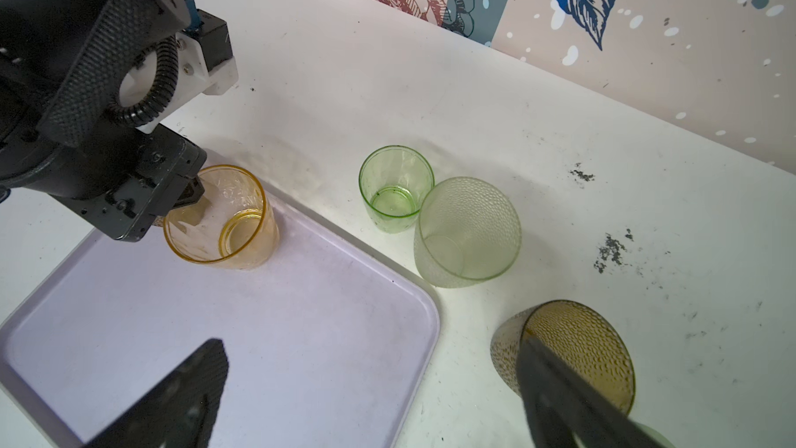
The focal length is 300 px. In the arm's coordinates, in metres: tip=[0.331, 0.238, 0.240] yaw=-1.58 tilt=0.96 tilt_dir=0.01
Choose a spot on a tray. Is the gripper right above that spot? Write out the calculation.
Tray: pixel (322, 322)
Spot straight below the gripper: (375, 351)
Gap right in the picture ~ -0.054 m
Gap up in the picture ~ 0.026 m
Picture right, in the arm's axes = (cos(yaw), sin(yaw)) = (cos(-1.58), sin(-1.58)) = (-0.009, -1.000)
Picture up, in the arm's axes = (-sin(yaw), cos(yaw)) = (1.000, -0.009)
Move = gap right * picture right + gap up * picture up = -0.054 * (-0.009, -1.000) + 0.026 * (1.000, -0.009) = (0.026, 0.054) m
New position = tip + move = (0.331, 0.238) + (0.026, 0.054) = (0.357, 0.292) m
Length of the move = sqrt(0.026**2 + 0.054**2) = 0.060 m
Lined up (within 0.02 m)? 0.060 >= 0.02, so no
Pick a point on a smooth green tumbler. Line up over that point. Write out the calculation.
Smooth green tumbler: pixel (389, 184)
Spot straight below the gripper: (375, 351)
Gap right in the picture ~ 0.019 m
Gap up in the picture ~ 0.171 m
Picture right, in the arm's axes = (cos(yaw), sin(yaw)) = (cos(-1.58), sin(-1.58)) = (-0.009, -1.000)
Picture up, in the arm's axes = (-sin(yaw), cos(yaw)) = (1.000, -0.009)
Move = gap right * picture right + gap up * picture up = 0.019 * (-0.009, -1.000) + 0.171 * (1.000, -0.009) = (0.171, -0.021) m
New position = tip + move = (0.331, 0.238) + (0.171, -0.021) = (0.502, 0.217) m
Length of the move = sqrt(0.171**2 + (-0.021)**2) = 0.172 m
Lined up before the move (within 0.02 m)? 0.172 >= 0.02, so no
